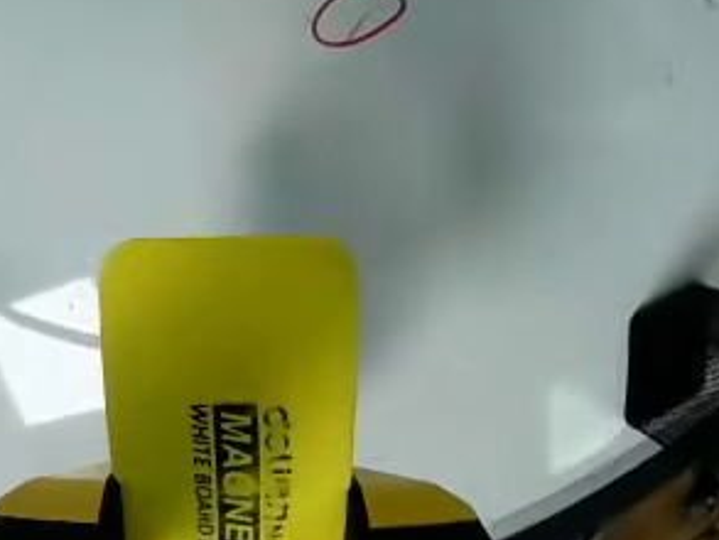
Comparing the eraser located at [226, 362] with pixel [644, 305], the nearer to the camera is the eraser located at [226, 362].
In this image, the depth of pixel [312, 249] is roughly 8.9 centimetres.
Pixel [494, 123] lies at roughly 21.5 centimetres from the camera.
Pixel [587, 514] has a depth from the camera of 28.4 centimetres.
